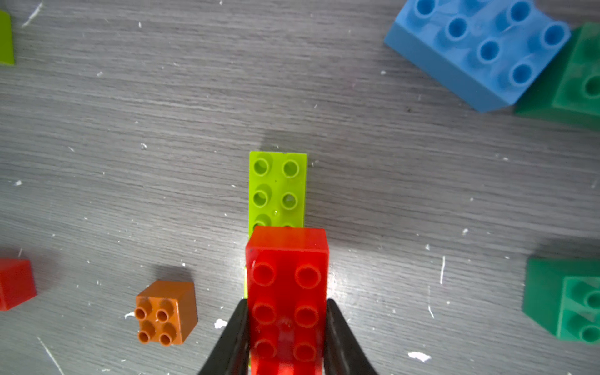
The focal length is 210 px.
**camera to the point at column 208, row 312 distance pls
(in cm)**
15.8 cm.

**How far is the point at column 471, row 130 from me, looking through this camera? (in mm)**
113 mm.

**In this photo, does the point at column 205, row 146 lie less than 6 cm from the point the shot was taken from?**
No.

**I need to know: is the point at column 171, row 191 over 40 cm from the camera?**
No.

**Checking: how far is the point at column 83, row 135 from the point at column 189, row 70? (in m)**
0.096 m.

